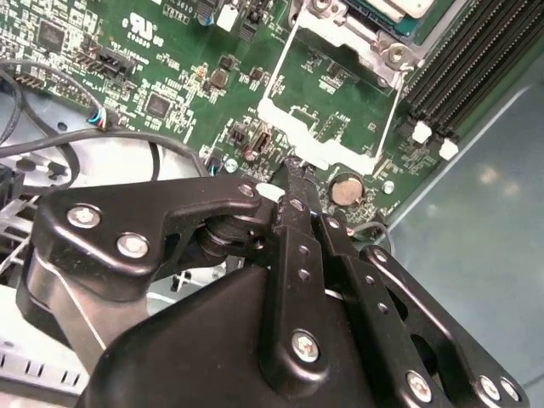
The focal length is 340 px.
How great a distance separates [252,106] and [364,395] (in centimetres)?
15.4

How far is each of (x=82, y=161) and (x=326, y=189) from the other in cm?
15.9

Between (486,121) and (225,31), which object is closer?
(225,31)

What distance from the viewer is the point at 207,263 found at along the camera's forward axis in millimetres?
107

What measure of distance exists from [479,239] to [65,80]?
0.254 metres

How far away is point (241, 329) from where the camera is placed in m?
0.067

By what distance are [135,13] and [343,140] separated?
0.127 metres

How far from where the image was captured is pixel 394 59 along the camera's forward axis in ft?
0.550

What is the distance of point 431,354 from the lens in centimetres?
9.6

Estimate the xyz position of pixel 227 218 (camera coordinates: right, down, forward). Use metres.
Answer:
(-0.013, 0.005, 0.106)

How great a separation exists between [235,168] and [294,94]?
0.056 m

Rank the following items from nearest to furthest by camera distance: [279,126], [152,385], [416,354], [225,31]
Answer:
[152,385], [416,354], [279,126], [225,31]

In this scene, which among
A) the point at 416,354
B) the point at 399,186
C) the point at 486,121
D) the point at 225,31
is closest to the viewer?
the point at 416,354

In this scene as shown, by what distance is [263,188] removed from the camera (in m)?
0.133

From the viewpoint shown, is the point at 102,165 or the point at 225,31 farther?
the point at 102,165

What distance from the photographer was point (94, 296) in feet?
0.213

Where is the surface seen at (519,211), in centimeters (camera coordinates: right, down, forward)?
(13.4, 0.5, 17.9)

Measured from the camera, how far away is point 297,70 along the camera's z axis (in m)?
0.177

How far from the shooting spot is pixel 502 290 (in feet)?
0.900

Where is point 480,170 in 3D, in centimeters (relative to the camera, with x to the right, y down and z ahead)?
(11.4, -1.7, 18.2)

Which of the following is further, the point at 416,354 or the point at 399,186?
the point at 399,186

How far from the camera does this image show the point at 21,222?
18.6 centimetres

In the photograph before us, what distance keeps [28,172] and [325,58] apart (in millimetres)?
197
